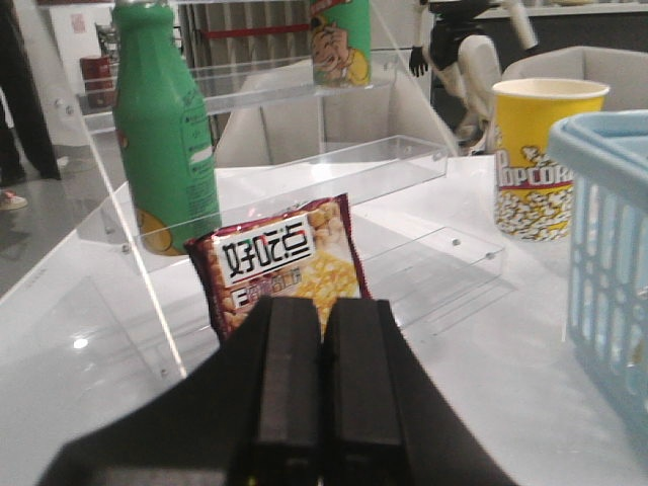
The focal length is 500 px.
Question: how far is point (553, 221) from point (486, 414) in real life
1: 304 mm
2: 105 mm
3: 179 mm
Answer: 1: 304 mm

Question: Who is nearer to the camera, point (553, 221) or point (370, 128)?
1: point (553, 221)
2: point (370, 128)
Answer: 1: point (553, 221)

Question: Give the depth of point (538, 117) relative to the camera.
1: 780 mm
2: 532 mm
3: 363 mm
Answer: 2: 532 mm

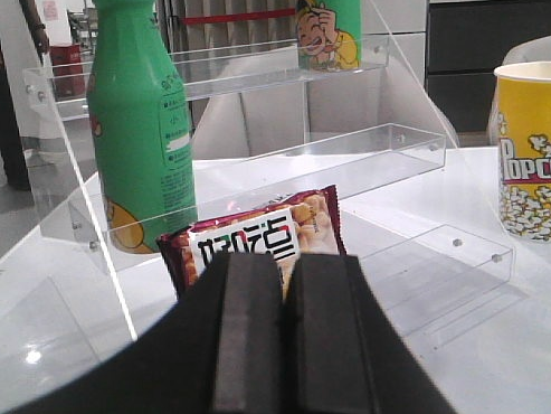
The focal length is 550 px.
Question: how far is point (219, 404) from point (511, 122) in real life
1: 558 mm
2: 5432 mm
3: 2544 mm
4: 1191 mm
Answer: 1: 558 mm

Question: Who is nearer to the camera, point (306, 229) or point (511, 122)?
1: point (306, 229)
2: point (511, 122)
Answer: 1: point (306, 229)

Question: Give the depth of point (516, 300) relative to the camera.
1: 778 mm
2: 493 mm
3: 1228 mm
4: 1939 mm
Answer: 2: 493 mm

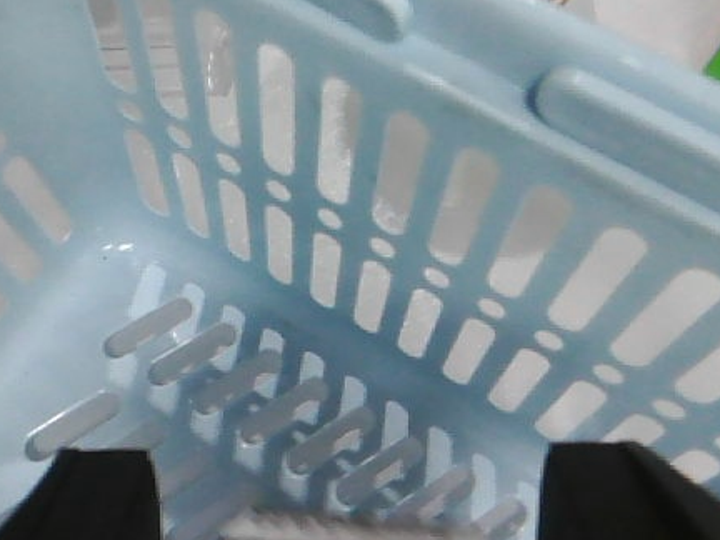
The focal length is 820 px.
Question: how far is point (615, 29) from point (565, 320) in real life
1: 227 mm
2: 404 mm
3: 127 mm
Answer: 1: 227 mm

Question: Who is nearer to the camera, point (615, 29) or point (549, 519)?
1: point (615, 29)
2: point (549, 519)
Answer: 2: point (549, 519)

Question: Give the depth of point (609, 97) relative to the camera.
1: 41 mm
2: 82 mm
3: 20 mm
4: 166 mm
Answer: 4: 166 mm

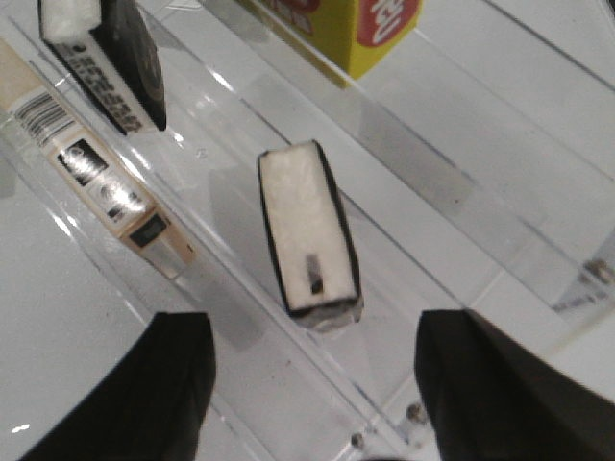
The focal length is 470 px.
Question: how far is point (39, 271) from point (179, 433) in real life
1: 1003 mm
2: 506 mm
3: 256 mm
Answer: 3: 256 mm

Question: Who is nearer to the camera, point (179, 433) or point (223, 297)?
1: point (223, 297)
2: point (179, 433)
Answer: 2: point (179, 433)

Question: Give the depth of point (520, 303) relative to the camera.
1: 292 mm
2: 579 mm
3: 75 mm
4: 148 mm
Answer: 1: 292 mm

